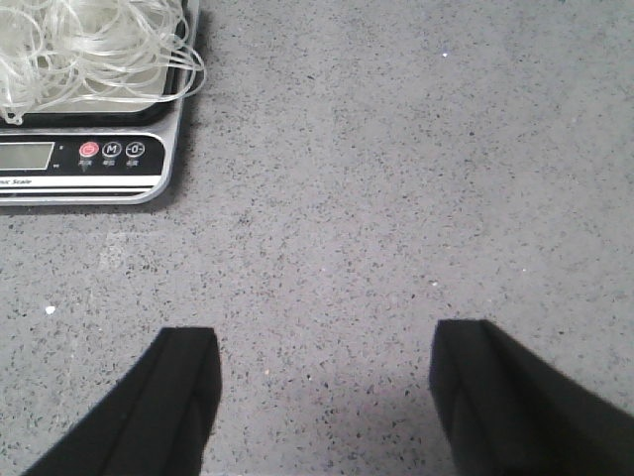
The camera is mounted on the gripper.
> Range to the spot at x=500, y=157? Roughly is fine.
333 millimeters
> Is it the spot at x=489, y=165 or the spot at x=513, y=384 that's farther from the camera?
The spot at x=489, y=165
> Where along the depth axis is the spot at x=28, y=113, counting from the camera? Roughly is fine.
314 millimeters
> Is it more than 130 millimeters from the camera to the spot at x=618, y=173?
Yes
> How far is the spot at x=500, y=157 from the spot at x=513, y=384? Roughly is fine.
275 millimeters
> Can you tell how far the spot at x=44, y=91 is from the camera? Roughly is fine.
320 millimeters
> Please report the distance between the lens and the spot at x=407, y=142. Roughly is fine.
342 millimeters
